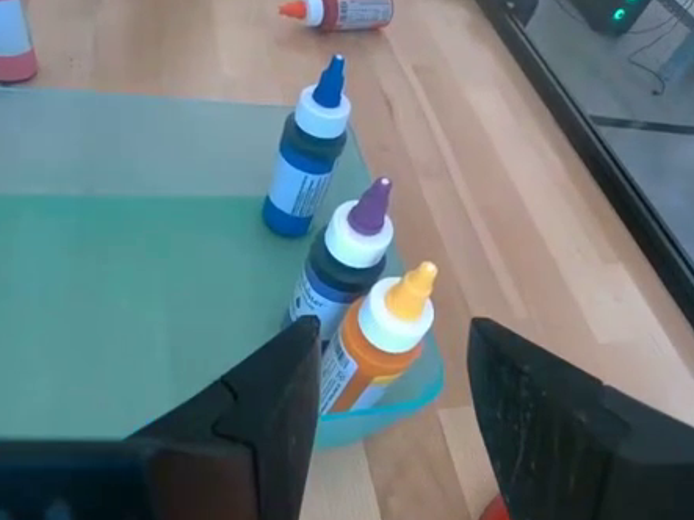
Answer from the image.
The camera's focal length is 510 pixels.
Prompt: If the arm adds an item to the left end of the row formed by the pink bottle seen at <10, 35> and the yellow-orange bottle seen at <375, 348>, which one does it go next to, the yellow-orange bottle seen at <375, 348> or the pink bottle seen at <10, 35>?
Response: The pink bottle.

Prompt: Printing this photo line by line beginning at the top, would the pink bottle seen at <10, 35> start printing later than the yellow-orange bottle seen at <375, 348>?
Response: No.

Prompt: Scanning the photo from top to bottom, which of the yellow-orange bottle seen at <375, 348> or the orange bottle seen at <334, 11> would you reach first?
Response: The orange bottle.

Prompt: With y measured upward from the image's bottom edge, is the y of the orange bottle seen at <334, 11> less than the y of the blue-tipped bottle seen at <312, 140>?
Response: No.

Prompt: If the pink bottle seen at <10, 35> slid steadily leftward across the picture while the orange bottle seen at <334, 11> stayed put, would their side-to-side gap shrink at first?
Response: No.

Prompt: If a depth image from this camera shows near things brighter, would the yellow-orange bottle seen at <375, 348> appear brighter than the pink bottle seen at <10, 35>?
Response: Yes.

